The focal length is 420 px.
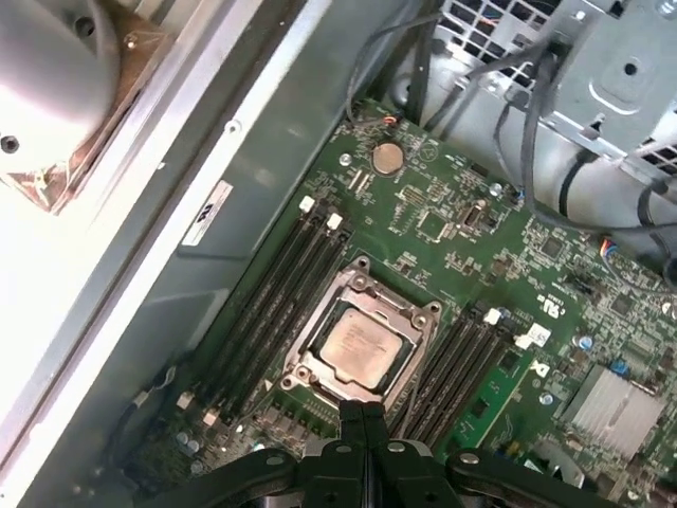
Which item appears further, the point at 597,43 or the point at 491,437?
the point at 491,437

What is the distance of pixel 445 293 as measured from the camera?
27.6 centimetres

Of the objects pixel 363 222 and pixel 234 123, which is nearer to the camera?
pixel 234 123

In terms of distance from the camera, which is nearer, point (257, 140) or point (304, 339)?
point (257, 140)

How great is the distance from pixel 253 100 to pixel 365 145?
6.18 inches

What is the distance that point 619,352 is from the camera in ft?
0.889

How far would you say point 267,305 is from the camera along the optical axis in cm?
27.5

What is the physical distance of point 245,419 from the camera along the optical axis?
279mm

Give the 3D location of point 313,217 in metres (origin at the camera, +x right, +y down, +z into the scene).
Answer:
(-0.014, -0.026, 0.269)

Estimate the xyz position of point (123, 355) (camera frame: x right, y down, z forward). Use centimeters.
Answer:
(-9.4, 4.3, 18.4)

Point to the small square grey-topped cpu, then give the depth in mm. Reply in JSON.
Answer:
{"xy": [361, 350], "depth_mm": 269}

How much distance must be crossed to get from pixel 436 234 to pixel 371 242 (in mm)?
43

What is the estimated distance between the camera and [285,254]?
27.8 centimetres

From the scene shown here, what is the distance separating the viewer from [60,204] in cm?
30.5

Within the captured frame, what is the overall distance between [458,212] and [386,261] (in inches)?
2.26

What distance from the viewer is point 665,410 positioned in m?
0.269

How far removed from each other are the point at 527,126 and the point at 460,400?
6.73 inches

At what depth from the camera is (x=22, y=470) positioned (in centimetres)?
13.3
